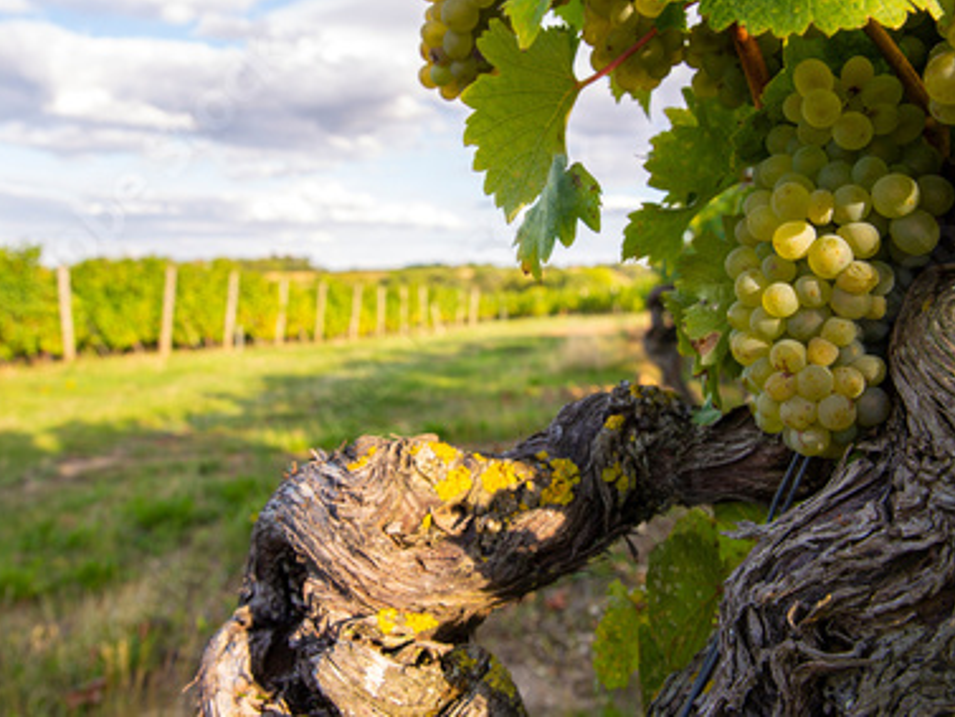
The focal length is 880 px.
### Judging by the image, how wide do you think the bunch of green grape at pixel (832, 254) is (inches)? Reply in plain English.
My estimate is 3.0 inches.

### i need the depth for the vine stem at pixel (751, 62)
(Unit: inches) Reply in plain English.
That's 14.8 inches.

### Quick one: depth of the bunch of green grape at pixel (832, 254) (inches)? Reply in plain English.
Roughly 13.7 inches from the viewpoint.

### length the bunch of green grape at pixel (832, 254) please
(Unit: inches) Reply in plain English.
Best guess, 6.4 inches.

